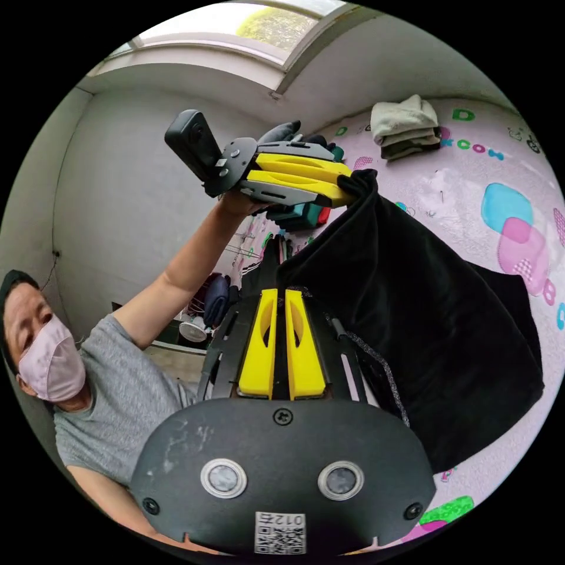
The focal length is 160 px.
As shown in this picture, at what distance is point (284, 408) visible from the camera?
1.82 inches
